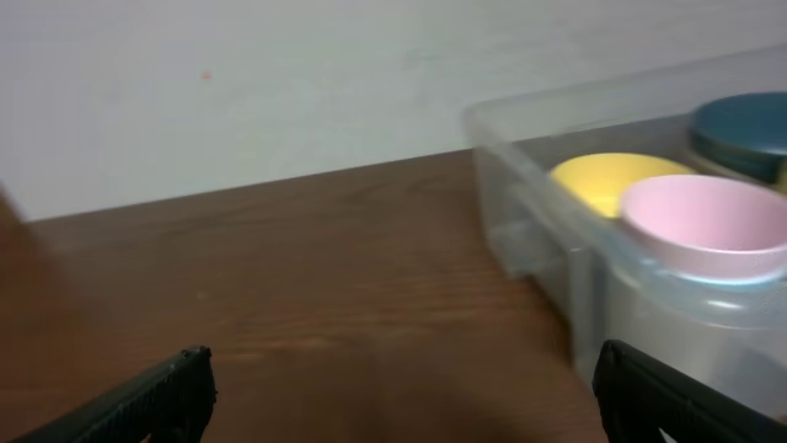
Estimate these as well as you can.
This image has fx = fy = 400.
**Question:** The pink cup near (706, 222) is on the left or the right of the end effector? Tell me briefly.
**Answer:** Easy: right.

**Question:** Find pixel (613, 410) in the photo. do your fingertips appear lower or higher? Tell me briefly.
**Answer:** In the photo, the fingertips appear higher than pixel (613, 410).

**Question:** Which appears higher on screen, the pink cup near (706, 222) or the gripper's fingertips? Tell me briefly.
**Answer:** In the image, the pink cup near (706, 222) appears higher than the gripper's fingertips.

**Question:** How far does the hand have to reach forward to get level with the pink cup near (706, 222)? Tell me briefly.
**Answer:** 0.115 meters ahead.

